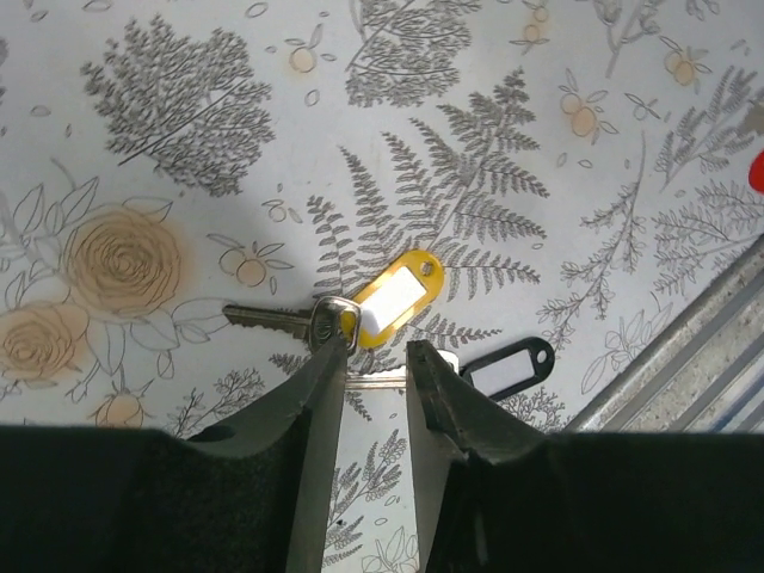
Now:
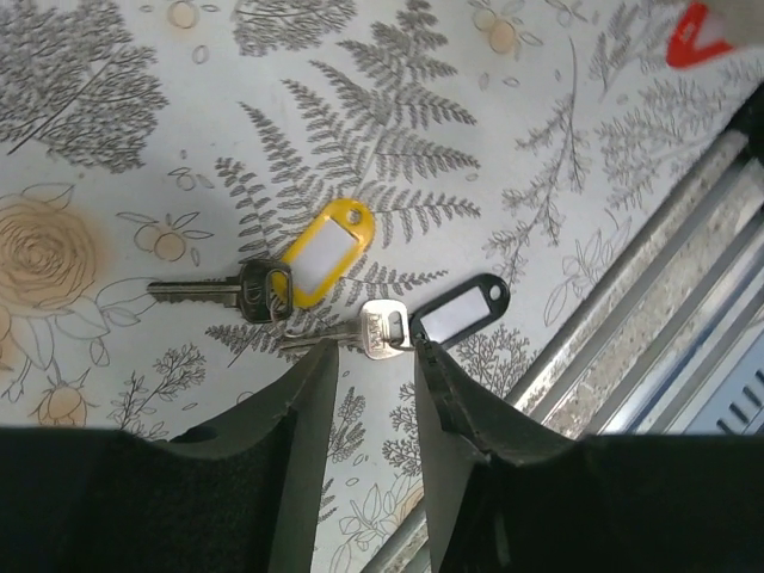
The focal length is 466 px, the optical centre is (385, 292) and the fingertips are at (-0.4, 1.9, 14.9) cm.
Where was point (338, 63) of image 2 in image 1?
[435, 124]
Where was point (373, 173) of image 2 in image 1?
[449, 230]
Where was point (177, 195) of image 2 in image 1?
[267, 225]
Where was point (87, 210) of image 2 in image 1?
[181, 227]
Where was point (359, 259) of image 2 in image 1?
[424, 309]
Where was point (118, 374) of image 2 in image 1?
[180, 388]
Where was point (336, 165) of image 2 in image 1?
[417, 217]
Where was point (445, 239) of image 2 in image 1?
[505, 300]
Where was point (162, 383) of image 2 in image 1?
[220, 403]
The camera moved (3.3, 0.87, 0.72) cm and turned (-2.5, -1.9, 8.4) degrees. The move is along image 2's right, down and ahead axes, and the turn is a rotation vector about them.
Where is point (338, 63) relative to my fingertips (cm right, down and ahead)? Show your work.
Match in image 1: (435, 124)
Lens distortion: small
With the camera's turn undone = (435, 124) rotated by (2.5, 1.9, -8.4) degrees = (424, 93)
Disparity in x = 424 - 338 = 86 px
Pixels from centre = 424 - 385 = 39 px
Depth = (focal length · move right - pixels from centre · move ahead) / disparity = (466 · 3.3 - 39 · 0.72) / 86 = (1537.8 - 28.08) / 86 = 1509.72 / 86 = 17.6 cm
Right of the camera = (x - centre x) · depth / focal length = (338 - 385) · 17.6 / 466 = -1.8 cm
Down from the camera = (y - centre y) · depth / focal length = (63 - 292) · 17.6 / 466 = -8.6 cm
Offset = (right, down, depth) - fingertips = (-1.8, -8.6, 17.6) - (-0.4, 1.9, 14.9) = (-1.4, -10.5, 2.7) cm
Between the fingers? no
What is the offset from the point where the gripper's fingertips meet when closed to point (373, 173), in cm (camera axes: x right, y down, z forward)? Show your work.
Match in image 1: (449, 230)
Lens distortion: small
With the camera's turn undone = (449, 230) rotated by (2.5, 1.9, -8.4) degrees = (454, 199)
Disparity in x = 454 - 373 = 81 px
Pixels from centre = 454 - 385 = 69 px
Depth = (focal length · move right - pixels from centre · move ahead) / disparity = (466 · 3.3 - 69 · 0.72) / 81 = (1537.8 - 49.68) / 81 = 1488.12 / 81 = 18.4 cm
Right of the camera = (x - centre x) · depth / focal length = (373 - 385) · 18.4 / 466 = -0.5 cm
Down from the camera = (y - centre y) · depth / focal length = (173 - 292) · 18.4 / 466 = -4.7 cm
Offset = (right, down, depth) - fingertips = (-0.5, -4.7, 18.4) - (-0.4, 1.9, 14.9) = (-0.1, -6.6, 3.5) cm
Between the fingers? no
